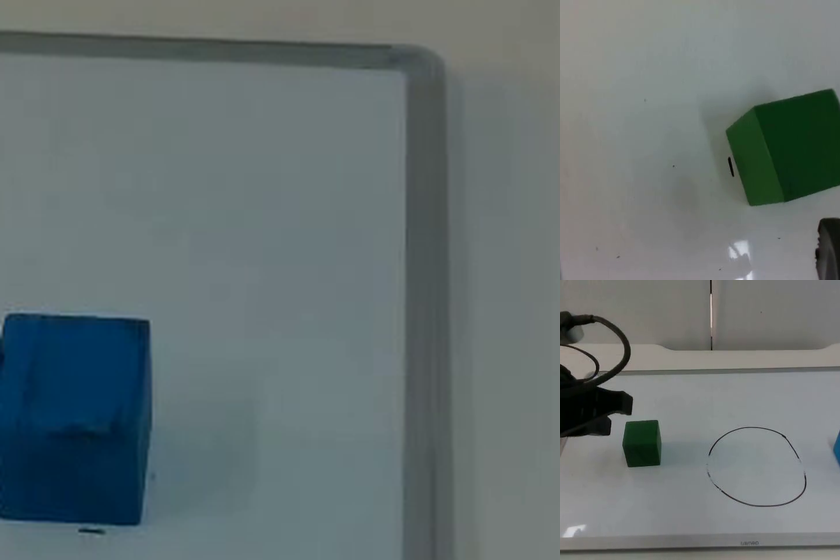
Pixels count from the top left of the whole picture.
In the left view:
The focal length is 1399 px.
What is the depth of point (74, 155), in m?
0.61
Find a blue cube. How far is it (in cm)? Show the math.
Position in the image: (70, 418)
Endpoints: (62, 522), (73, 315)
Apparent size = √((73 - 62)² + (522 - 315)²) = 207 px
Physical size ≈ 7.0 cm
Distance from the camera = focal length × physical size / apparent size = 1399 × 7.0 / 207 = 47.3 cm
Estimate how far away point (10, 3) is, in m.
0.69
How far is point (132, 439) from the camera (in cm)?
44.6
